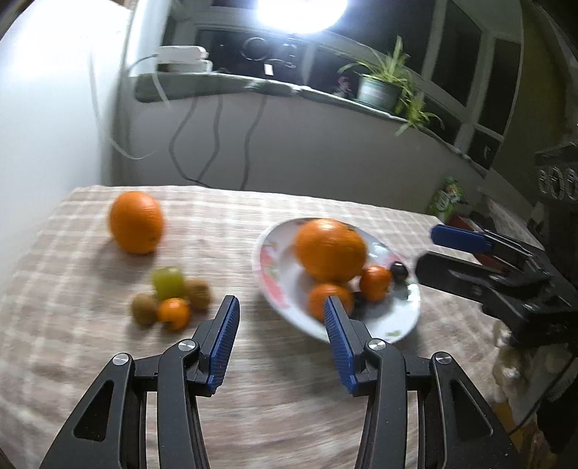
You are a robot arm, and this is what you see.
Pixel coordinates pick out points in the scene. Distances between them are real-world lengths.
Quick check: how far is point <278, 336> from point <304, 257>? A rough figure will do. Spell it out.
seventy-four millimetres

Estimate depth: point <245, 214>. A rough figure will do. Spell it out.
three hundred twenty-one millimetres

For this photo, is point <278, 336> or point <150, 355> closer to the camera?
point <150, 355>

When you look at this picture and think about how far things are from the camera, which would you say is nearer, point <223, 346> or point <257, 291>?
point <223, 346>

Please tell me the depth of point <304, 257> as seen from the camera. A rough figure will do. Spell it out.
two hundred nine millimetres

Distance of point <132, 274> from the lens? A rough figure will do. Spell it out.
one hundred ninety millimetres

